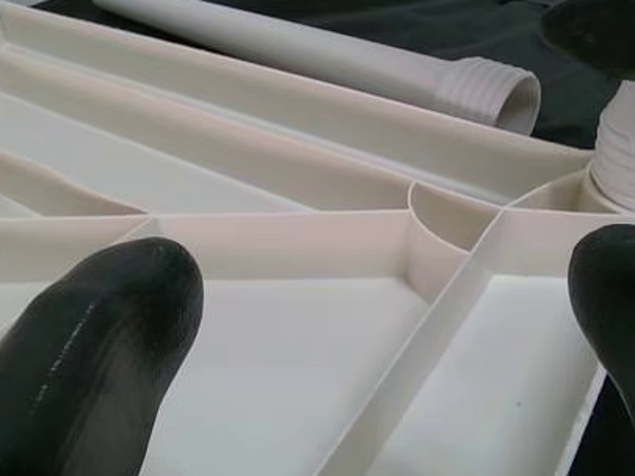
depth at the spot at pixel (403, 256) - 22 cm
line length the spot at pixel (403, 256) to the spot at pixel (342, 30) - 25 cm
lens-to-spot at pixel (286, 168) distance - 25 cm
farther target (the spot at pixel (306, 423), the spot at pixel (185, 90)) - the spot at pixel (185, 90)
